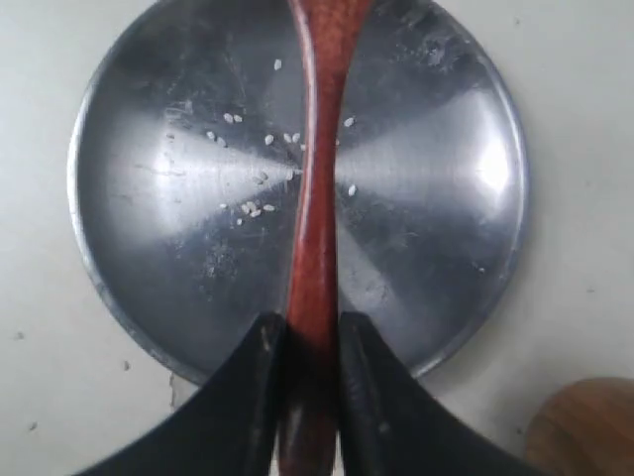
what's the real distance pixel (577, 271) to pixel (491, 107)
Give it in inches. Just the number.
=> 3.4
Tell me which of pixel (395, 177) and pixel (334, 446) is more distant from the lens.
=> pixel (395, 177)
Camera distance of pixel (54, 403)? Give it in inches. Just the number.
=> 7.9
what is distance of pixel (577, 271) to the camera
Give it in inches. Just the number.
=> 8.9
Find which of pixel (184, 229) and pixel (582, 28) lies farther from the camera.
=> pixel (582, 28)
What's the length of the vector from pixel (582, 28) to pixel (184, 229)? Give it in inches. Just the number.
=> 8.5
